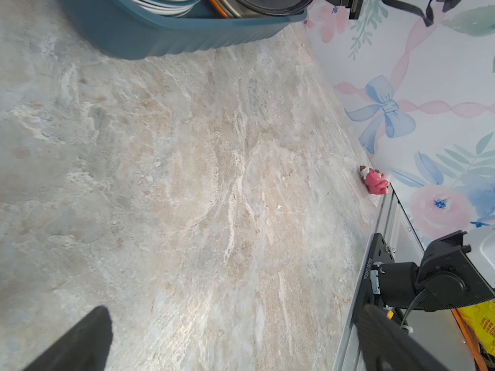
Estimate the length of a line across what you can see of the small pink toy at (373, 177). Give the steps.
Real size ≈ 6.5 cm
Edges: (367, 166), (383, 194)
Size in the image = √((383 - 367)² + (194 - 166)²) = 32 px
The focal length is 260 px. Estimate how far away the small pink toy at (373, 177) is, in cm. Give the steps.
Distance from the camera = focal length × real size / size in the image = 260 × 6.5 / 32 = 52.8 cm
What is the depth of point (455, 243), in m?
0.355
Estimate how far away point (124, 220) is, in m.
0.197
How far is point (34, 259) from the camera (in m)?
0.155
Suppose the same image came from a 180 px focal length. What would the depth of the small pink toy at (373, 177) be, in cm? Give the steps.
Distance from the camera = focal length × real size / size in the image = 180 × 6.5 / 32 = 36.6 cm
